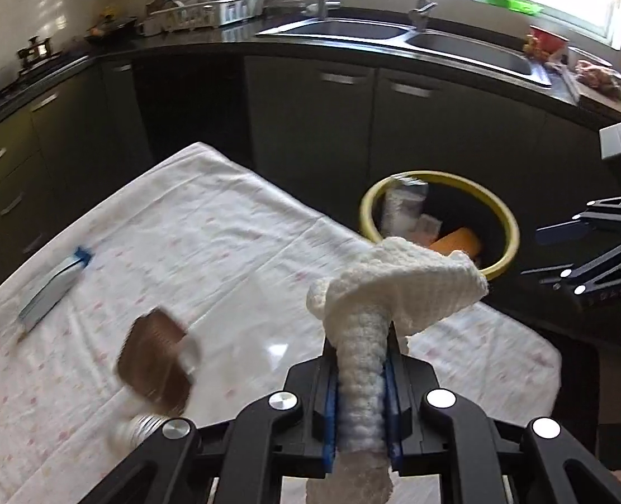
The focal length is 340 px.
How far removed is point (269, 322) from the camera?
300 mm

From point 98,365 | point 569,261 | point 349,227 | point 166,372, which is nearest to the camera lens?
point 166,372

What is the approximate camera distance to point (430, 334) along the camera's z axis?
28.2cm

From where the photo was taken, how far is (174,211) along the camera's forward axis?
41.3cm

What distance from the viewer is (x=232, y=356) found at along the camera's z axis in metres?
0.277

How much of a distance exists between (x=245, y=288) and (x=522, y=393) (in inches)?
10.71

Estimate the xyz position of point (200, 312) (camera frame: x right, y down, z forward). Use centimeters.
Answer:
(-10.4, 5.6, 31.0)

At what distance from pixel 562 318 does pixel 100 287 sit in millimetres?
1235

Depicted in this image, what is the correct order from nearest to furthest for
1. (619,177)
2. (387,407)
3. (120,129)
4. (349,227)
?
(387,407)
(619,177)
(349,227)
(120,129)

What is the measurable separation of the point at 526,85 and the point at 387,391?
0.756 metres

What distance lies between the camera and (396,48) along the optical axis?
2.270 feet

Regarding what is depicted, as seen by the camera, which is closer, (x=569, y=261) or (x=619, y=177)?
(x=619, y=177)

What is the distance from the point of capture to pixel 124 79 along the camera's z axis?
1.136 meters

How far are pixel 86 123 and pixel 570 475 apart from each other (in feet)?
5.621

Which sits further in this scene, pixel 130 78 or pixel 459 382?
pixel 130 78

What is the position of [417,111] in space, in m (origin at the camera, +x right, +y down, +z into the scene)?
(0.243, -0.331, 0.727)

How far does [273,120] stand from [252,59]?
0.197 meters

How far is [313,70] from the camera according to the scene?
2.565 feet

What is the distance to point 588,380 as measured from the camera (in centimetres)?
82.4

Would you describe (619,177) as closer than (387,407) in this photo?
No

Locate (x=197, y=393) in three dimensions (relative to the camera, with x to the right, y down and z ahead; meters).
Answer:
(-0.095, 0.114, 0.254)

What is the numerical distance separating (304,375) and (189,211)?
363 millimetres

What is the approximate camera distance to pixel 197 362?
0.886ft
